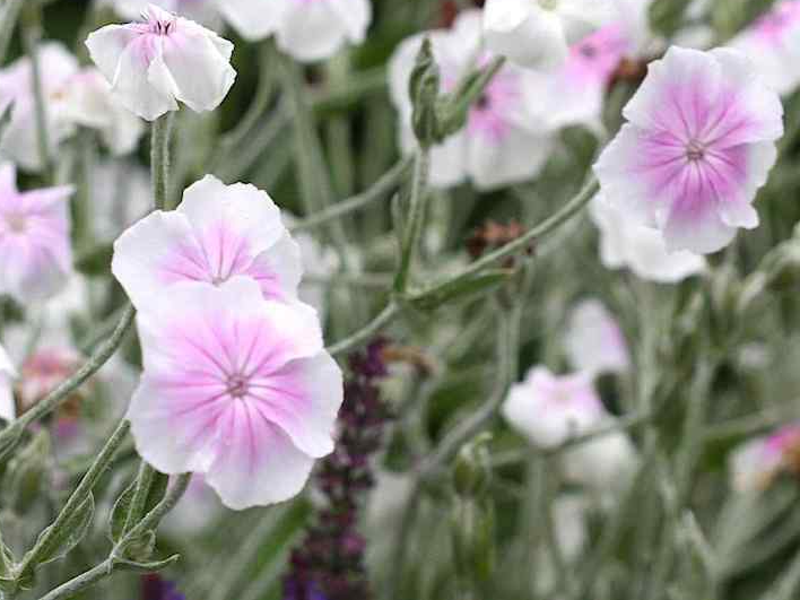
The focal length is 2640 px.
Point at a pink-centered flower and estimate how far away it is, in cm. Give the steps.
Pixel: (234, 390)
Opposite edges: (175, 286), (295, 494)
Span in pixels = √((295 − 175)² + (494 − 286)²) = 240 px
True span ≈ 3.7 cm
Distance from the camera = focal length × true span / span in pixels = 2640 × 3.7 / 240 = 40.7 cm
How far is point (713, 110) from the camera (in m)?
0.445
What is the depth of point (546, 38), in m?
0.471
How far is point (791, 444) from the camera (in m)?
0.588
